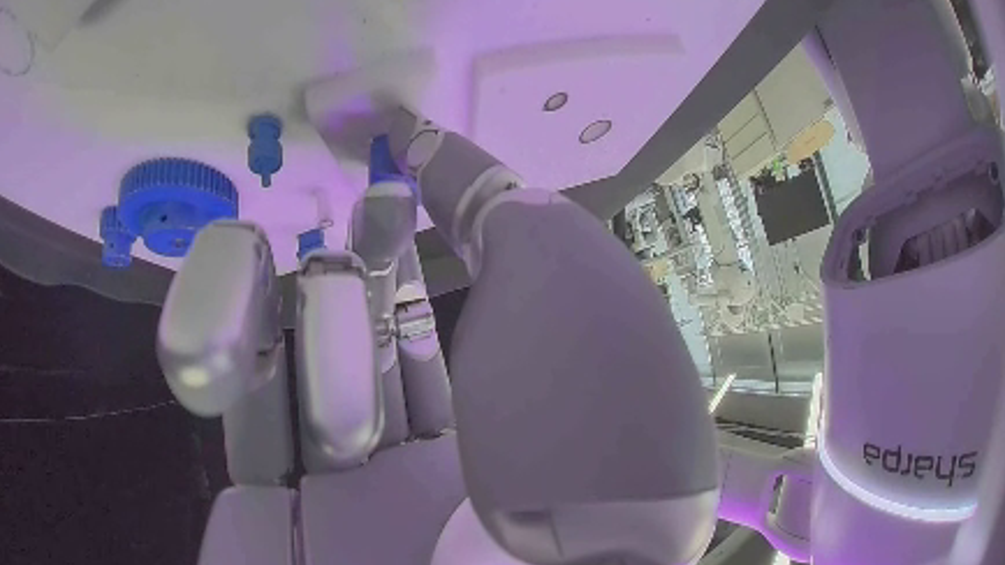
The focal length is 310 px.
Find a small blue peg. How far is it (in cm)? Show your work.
Position in the image: (265, 135)
Opposite edges: (263, 114), (263, 186)
Span in the image = 186 - 114 = 72 px
Physical span ≈ 2.3 cm
Distance from the camera = focal length × physical span / span in the image = 310 × 2.3 / 72 = 9.9 cm
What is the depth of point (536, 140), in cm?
17.2
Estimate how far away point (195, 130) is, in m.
0.091
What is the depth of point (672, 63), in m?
0.134
